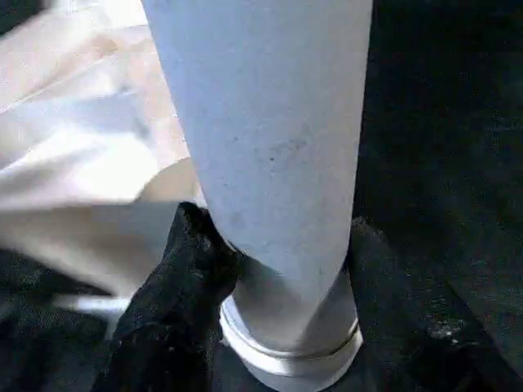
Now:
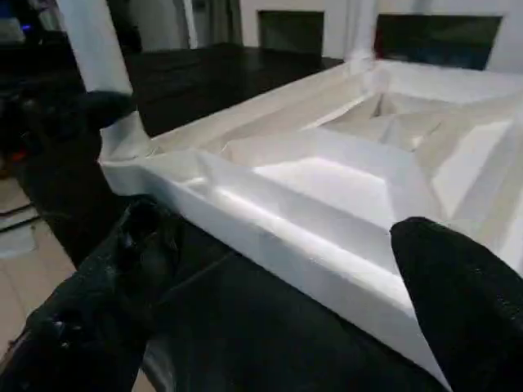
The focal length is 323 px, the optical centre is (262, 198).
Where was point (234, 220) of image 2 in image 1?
out of view
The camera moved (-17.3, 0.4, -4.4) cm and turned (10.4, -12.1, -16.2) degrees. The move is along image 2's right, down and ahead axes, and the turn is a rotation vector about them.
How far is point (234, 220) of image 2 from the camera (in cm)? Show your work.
Match in image 1: out of view, so can't triangulate
Depth: about 21.9 cm
